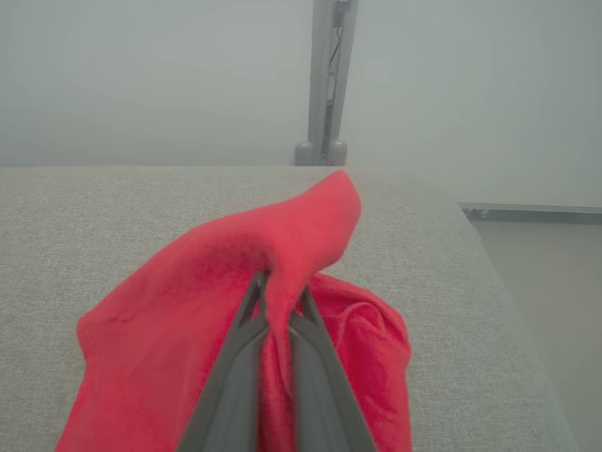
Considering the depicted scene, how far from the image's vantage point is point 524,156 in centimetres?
74.8

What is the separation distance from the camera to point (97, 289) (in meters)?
0.254

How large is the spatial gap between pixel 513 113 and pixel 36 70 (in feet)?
3.206

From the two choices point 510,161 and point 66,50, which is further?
point 510,161

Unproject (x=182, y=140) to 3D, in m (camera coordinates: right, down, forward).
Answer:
(-0.271, -0.196, 0.705)

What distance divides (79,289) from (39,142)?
677 millimetres

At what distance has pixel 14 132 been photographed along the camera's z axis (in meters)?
0.687

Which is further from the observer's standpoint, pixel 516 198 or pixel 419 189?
pixel 516 198

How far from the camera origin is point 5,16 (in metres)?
0.530

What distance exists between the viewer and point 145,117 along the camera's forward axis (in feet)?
2.191

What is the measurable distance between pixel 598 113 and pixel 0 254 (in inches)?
40.20

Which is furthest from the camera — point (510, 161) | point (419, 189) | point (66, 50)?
point (510, 161)

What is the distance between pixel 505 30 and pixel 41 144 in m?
0.997

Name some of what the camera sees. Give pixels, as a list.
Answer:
- garment (186, 326)
- floor (594, 314)

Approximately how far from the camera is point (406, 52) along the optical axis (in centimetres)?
59.8

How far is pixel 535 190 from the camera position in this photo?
81.6 centimetres

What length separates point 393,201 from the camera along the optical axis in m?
0.352

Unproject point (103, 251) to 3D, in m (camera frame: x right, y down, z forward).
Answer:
(-0.197, 0.025, 0.291)
